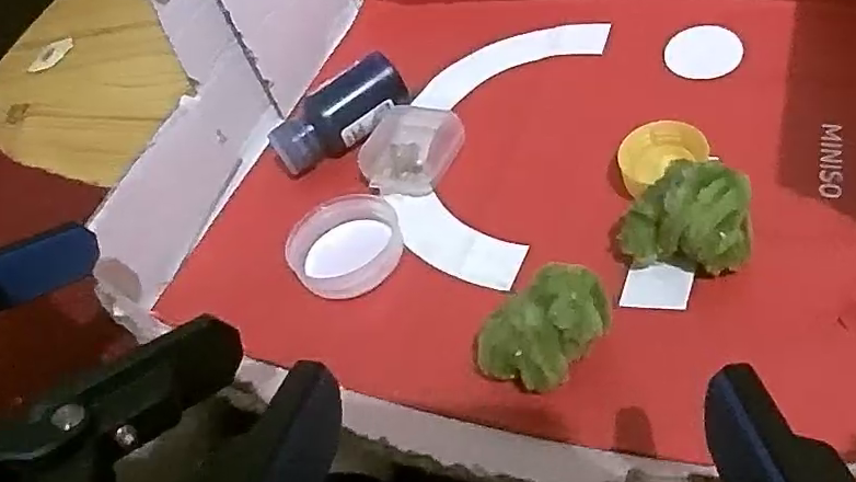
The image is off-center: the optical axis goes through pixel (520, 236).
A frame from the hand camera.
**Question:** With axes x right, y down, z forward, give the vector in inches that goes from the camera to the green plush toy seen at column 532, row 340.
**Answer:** 0.1, 1.4, 6.7

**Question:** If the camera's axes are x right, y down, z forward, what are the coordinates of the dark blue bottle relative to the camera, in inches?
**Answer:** -2.8, -1.4, 10.1

